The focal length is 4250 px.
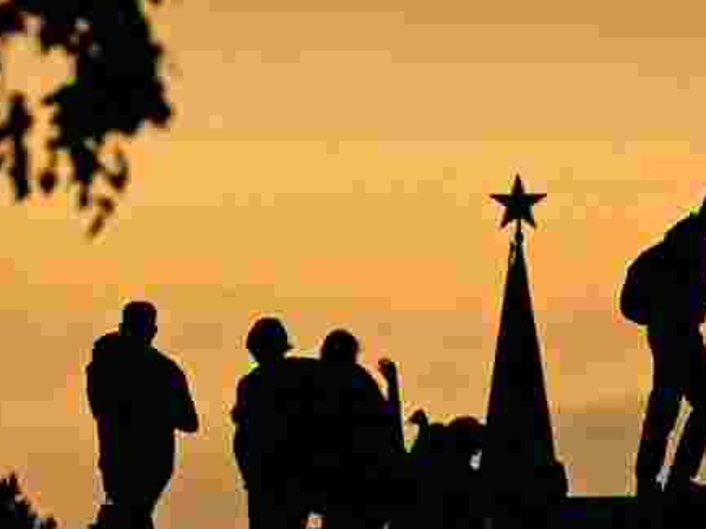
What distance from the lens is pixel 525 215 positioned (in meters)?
48.4

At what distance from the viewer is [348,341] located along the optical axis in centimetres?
2950

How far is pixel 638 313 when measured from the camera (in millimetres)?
29969

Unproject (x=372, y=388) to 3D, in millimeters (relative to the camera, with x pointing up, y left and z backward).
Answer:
(-867, -136, -29716)

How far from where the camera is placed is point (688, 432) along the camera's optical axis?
101 feet

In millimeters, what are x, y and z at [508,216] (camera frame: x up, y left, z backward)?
(548, -1784, -48666)

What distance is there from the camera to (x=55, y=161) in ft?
65.1

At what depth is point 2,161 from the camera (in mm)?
19751

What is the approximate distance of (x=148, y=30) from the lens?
20.2 meters

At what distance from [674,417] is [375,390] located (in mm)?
2322

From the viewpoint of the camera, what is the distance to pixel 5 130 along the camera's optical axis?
19749 mm

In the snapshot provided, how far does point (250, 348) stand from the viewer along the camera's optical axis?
2944 cm

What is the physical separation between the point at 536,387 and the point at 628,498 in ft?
78.3

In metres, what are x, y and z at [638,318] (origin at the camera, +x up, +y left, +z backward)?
(-0.38, -2.01, -29.98)
